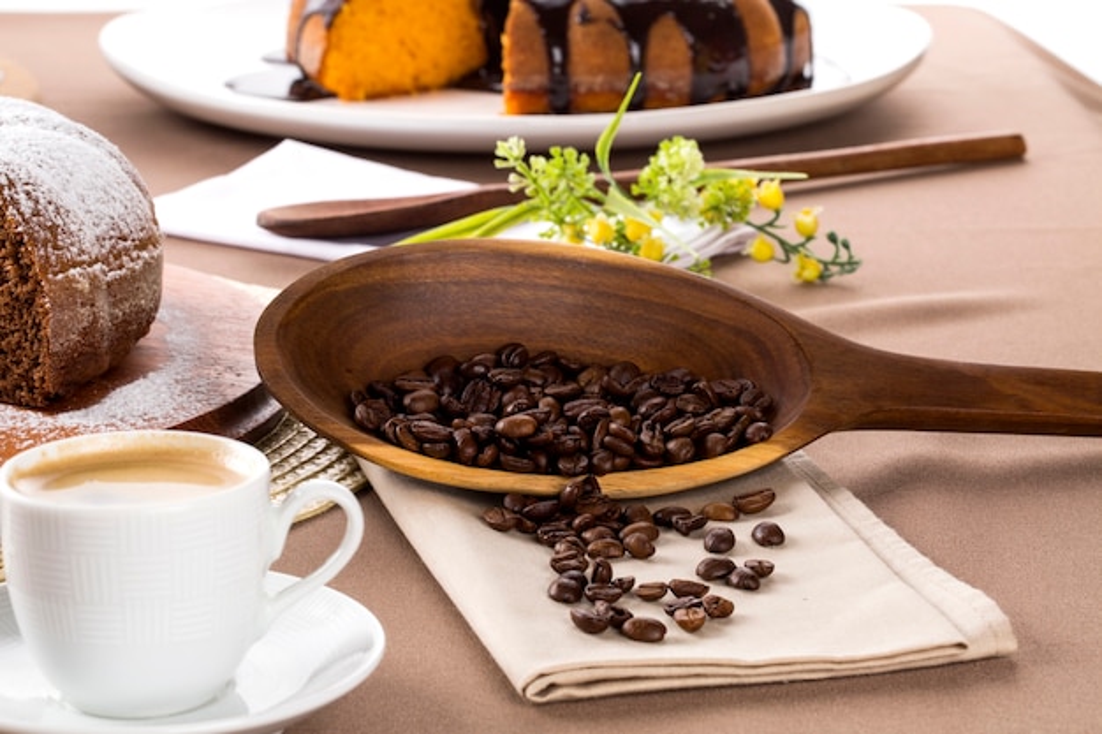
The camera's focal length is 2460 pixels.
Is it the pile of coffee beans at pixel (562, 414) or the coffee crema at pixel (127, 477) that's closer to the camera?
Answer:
The nearer one is the coffee crema.
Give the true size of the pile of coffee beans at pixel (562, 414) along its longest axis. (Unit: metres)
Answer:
I'd guess 0.118 metres.
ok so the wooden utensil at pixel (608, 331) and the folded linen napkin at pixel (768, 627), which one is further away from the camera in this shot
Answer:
That's the wooden utensil.
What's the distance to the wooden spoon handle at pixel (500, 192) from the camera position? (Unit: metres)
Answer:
Close to 0.976 metres.
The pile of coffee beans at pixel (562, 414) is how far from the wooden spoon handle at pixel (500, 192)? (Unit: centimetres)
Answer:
roughly 28.5 centimetres
